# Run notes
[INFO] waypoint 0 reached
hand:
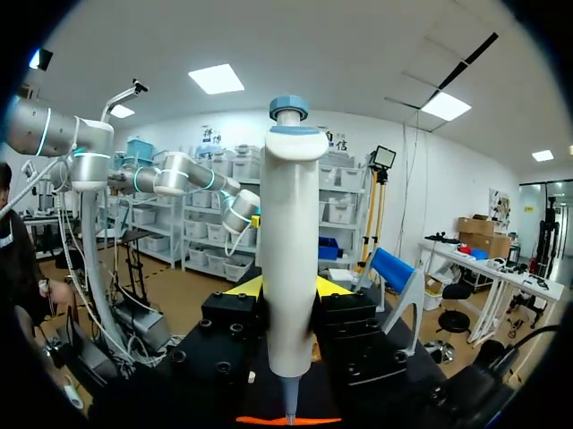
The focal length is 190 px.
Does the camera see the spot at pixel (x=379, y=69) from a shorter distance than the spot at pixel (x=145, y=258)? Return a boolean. True
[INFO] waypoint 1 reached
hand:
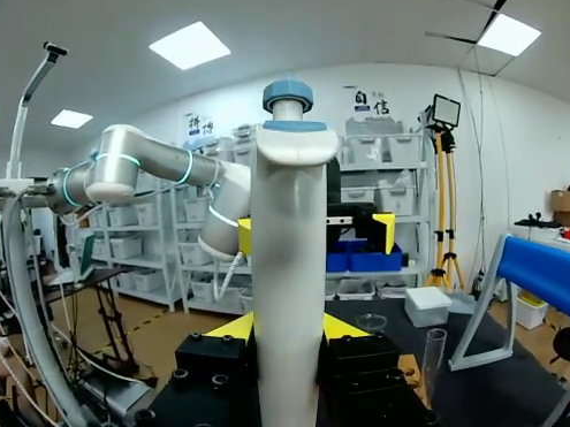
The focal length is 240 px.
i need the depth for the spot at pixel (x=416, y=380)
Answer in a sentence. It's roughly 24cm from the lens.
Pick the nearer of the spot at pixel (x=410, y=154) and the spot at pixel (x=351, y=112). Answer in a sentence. The spot at pixel (x=410, y=154) is closer to the camera.
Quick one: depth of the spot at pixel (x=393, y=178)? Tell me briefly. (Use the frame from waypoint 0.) 255cm or so.
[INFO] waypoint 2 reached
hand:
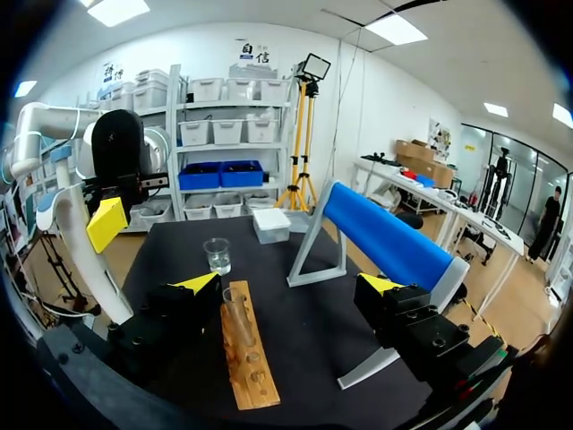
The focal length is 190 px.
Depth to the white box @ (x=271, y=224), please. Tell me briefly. 61cm.
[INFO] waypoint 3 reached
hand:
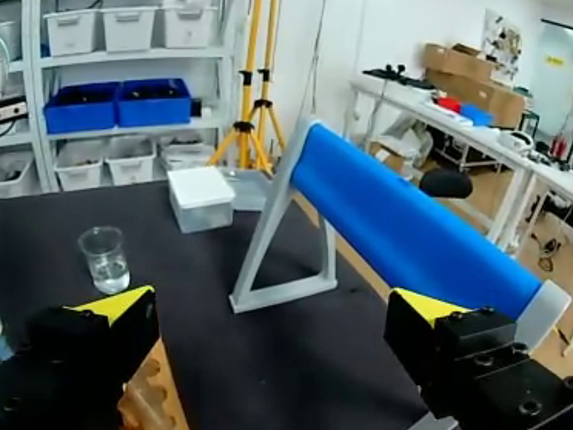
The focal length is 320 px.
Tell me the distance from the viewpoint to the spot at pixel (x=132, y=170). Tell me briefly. 173cm, roughly.
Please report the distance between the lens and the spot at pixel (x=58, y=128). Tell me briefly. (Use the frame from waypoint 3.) Depth: 139cm.
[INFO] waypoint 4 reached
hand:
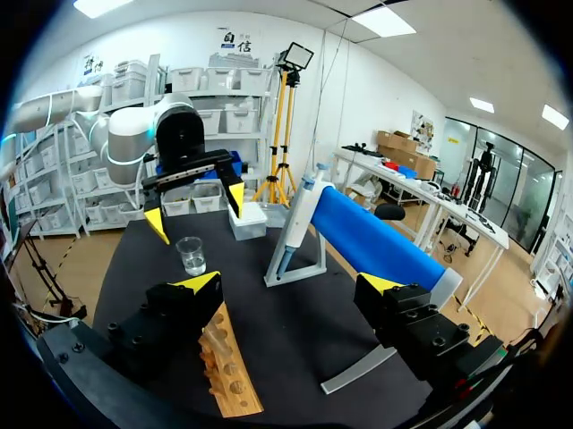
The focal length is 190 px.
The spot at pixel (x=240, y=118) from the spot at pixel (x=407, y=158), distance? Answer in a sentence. It comes to 256cm.
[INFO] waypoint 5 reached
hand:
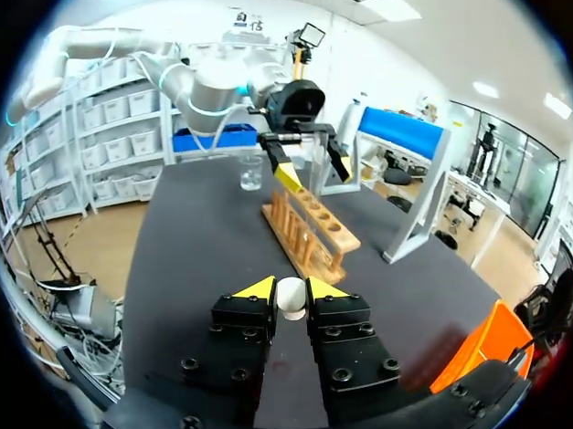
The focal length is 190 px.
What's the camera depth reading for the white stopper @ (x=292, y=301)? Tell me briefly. Estimated at 10cm.
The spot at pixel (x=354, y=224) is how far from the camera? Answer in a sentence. It's roughly 44cm from the lens.
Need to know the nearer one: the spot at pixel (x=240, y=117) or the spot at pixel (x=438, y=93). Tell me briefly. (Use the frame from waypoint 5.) The spot at pixel (x=240, y=117), I think.
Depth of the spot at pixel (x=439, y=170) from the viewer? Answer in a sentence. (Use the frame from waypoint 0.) The spot at pixel (x=439, y=170) sits about 246cm away.
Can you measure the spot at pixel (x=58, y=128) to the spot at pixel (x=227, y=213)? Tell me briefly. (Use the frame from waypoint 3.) roughly 144cm
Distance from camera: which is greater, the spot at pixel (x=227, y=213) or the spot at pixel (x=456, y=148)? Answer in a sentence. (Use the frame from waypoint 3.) That would be the spot at pixel (x=456, y=148).
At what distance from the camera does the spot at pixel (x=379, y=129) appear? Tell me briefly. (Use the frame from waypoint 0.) 256cm, roughly.
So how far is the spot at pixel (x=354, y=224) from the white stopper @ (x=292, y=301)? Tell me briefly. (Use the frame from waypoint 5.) Roughly 38cm in a straight line.
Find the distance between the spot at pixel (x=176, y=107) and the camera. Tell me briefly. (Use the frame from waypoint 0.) Roughly 256cm.
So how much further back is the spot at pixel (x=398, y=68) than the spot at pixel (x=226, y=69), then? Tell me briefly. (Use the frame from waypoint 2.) By about 57cm.
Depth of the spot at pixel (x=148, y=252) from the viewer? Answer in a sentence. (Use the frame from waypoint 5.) I'd say 30cm.
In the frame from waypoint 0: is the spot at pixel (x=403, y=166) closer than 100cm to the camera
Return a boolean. False
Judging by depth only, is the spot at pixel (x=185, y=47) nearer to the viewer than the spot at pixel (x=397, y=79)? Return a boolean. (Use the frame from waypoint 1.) True
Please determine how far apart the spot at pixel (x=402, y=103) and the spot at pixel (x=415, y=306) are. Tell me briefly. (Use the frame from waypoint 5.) Around 411cm.
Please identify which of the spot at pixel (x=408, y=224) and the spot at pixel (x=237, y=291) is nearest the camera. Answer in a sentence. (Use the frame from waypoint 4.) The spot at pixel (x=237, y=291) is the nearer one.
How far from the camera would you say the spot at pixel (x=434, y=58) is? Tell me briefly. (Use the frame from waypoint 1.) About 187cm from the camera.
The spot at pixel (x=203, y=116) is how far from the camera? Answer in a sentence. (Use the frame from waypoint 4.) It's roughly 135cm from the lens.
